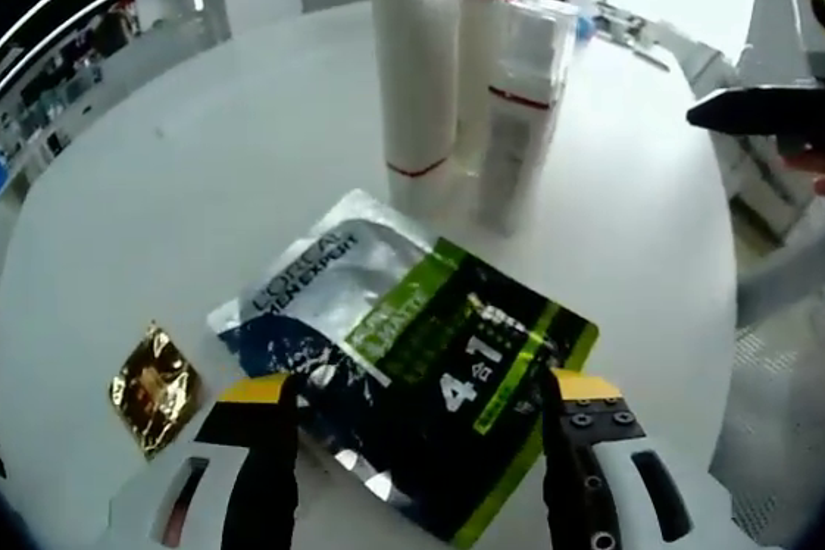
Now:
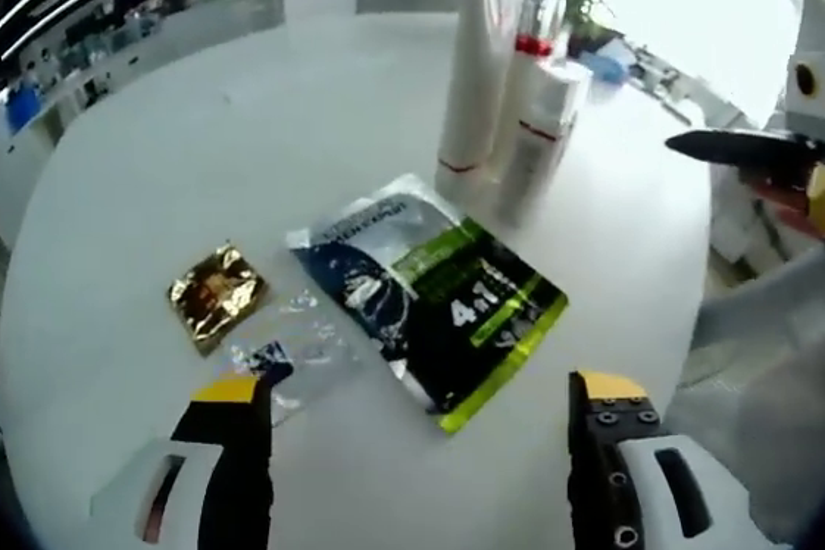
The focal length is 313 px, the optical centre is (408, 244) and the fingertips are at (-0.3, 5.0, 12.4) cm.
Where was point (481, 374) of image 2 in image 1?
[496, 471]
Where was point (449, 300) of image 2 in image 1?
[435, 377]
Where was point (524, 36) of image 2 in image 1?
out of view
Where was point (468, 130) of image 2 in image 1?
[417, 116]
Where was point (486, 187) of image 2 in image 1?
[459, 184]
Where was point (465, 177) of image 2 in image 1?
[425, 181]
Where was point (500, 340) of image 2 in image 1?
[515, 413]
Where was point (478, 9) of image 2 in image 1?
out of view
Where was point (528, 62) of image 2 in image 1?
[487, 7]
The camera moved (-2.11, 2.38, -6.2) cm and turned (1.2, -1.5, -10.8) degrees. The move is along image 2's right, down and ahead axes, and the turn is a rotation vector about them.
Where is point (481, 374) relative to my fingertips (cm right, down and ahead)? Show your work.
Match in image 1: (496, 471)
Lens distortion: too large to triangulate
Estimated depth ~ 15.3 cm
Right of the camera ~ 3.9 cm
Down from the camera ~ 6.9 cm
From the fingertips = (right, down, depth) - fingertips = (3.9, 6.9, 15.3) - (-0.3, 5.0, 12.4) = (4.2, 1.9, 2.9) cm
Would the fingertips close on that exact spot? no
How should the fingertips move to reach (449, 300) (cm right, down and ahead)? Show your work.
Match in image 1: (435, 377)
Lens distortion: small
Without the rotation = (435, 377) rotated by (-1.2, 1.5, 10.8) degrees = (417, 389)
Disparity in y = 389 - 300 = 89 px
Pixels from centre = 389 - 244 = 145 px
Depth = (focal length * move down - pixels from centre * move ahead) / disparity = (313 * 2.38 - 145 * (-6.2)) / 89 = (744.94 - (-899)) / 89 = 1643.94 / 89 = 18.5 cm
Right of the camera = (x - centre x) * depth / focal length = (449 - 408) * 18.5 / 313 = 2.4 cm
Down from the camera = (y - centre y) * depth / focal length = (300 - 244) * 18.5 / 313 = 3.3 cm
From the fingertips = (right, down, depth) - fingertips = (2.4, 3.3, 18.5) - (-0.3, 5.0, 12.4) = (2.7, -1.7, 6.1) cm
Would the fingertips close on that exact spot? no
